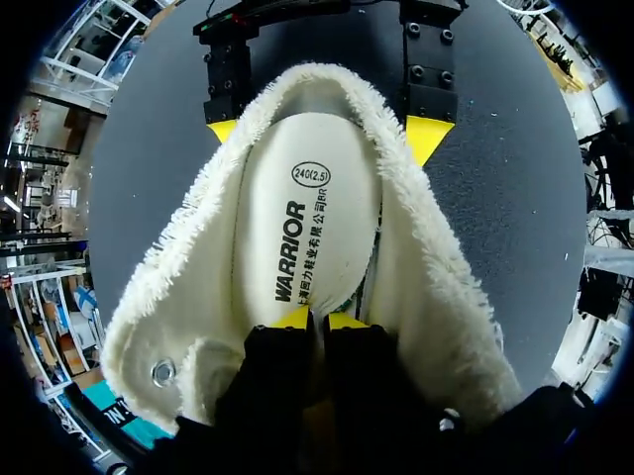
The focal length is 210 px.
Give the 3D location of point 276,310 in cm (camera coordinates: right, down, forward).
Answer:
(-2.1, 3.9, 9.8)

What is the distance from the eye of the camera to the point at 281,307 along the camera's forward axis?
9.8 cm

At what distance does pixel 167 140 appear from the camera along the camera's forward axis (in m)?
0.14

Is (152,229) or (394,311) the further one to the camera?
(152,229)

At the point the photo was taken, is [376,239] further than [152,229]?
No

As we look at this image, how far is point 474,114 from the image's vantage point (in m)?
0.09

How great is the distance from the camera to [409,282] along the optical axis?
67 mm

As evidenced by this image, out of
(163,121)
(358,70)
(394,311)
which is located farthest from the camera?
(163,121)

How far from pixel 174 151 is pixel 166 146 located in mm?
17

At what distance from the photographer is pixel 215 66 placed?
0.07 meters

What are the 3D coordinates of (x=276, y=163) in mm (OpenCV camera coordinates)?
(-20, -32, 93)

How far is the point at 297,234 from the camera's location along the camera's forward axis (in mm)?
96

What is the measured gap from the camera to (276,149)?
92mm

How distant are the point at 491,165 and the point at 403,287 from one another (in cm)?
10.2

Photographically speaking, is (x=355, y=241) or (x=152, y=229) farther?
(x=152, y=229)

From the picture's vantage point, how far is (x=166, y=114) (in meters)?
0.14

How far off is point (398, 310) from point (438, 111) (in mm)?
85

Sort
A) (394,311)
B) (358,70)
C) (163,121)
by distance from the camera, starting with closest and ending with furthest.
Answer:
1. (394,311)
2. (358,70)
3. (163,121)

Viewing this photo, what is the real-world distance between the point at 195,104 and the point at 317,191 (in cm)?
14.6

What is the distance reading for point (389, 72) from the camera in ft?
0.34

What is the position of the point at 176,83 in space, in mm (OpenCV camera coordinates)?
(-151, -158, 140)

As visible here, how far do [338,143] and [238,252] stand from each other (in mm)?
70

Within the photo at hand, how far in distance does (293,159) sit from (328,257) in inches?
1.90
